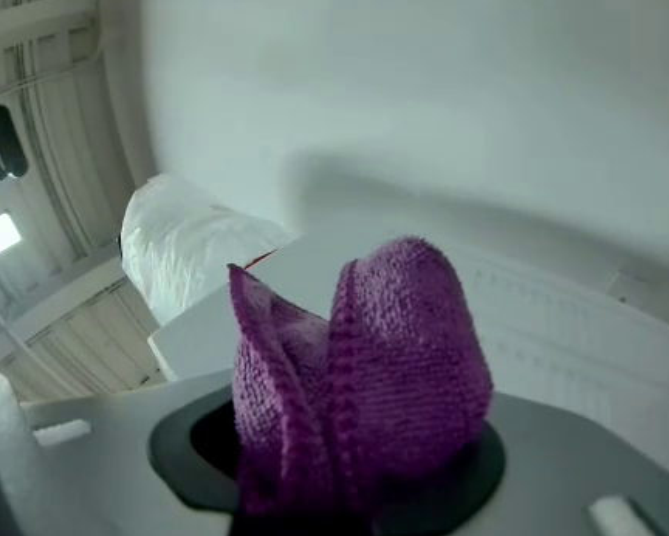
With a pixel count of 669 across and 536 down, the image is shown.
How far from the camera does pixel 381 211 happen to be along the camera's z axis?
46.4 cm

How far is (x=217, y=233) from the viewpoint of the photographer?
0.30 m

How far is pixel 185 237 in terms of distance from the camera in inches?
11.48

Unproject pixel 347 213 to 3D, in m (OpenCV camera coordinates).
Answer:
(0.030, -0.124, 0.518)

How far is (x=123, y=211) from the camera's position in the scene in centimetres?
155.9

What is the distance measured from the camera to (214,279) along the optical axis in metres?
0.26

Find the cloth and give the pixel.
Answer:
(364, 366)

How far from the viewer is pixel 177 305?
0.28 m

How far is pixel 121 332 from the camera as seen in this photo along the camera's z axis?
1.93m

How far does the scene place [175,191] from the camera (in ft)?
1.30
